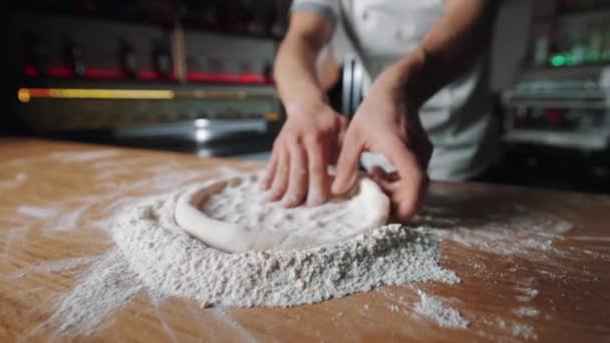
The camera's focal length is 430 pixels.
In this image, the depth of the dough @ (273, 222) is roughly 0.536 m.
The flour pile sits 0.402 m from the camera.
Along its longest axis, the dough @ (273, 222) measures 0.266 m.
